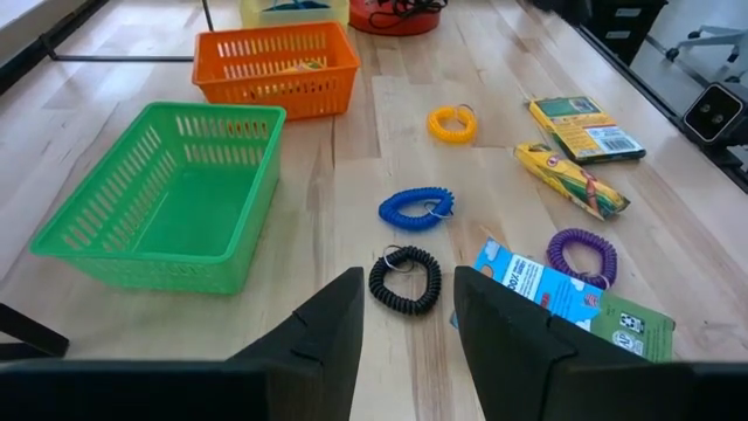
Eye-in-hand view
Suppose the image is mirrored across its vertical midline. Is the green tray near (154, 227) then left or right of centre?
right
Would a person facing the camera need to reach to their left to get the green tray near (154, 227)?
no
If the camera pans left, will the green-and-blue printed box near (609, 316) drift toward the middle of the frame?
no
